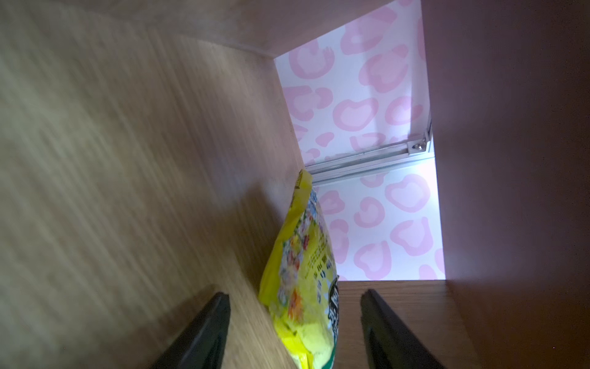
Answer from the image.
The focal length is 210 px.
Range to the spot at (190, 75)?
10.5 cm
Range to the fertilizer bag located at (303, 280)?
13.1 cm
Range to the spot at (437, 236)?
36.4 cm
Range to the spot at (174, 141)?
9.2 cm
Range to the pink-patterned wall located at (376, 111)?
35.1 cm
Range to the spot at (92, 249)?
6.0 cm
